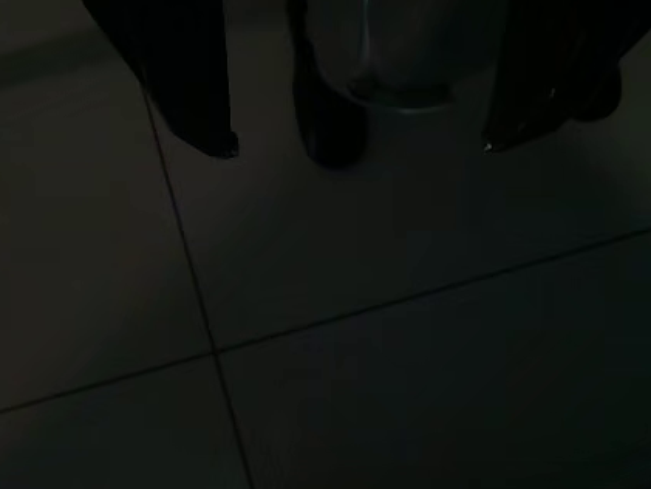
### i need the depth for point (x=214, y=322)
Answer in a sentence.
It's about 0.631 m away.

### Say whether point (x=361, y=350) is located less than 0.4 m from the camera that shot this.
no

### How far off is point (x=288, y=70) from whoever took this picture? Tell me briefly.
Looks like 0.610 m.

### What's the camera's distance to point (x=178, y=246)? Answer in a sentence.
The depth is 0.615 m.

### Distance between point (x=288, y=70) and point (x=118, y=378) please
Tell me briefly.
About 0.354 m.

